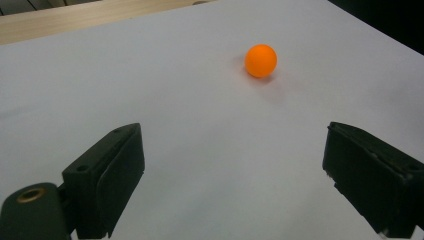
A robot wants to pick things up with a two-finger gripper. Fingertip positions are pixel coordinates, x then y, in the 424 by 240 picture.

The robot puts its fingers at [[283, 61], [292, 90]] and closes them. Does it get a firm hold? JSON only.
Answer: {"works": false, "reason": "misses"}

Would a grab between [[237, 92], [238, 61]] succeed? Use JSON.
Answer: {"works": false, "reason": "slips"}

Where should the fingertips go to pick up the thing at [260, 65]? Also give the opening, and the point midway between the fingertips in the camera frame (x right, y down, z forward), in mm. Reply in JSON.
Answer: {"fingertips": [[225, 61], [286, 70]], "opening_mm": 82, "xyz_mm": [58, -70, 281]}

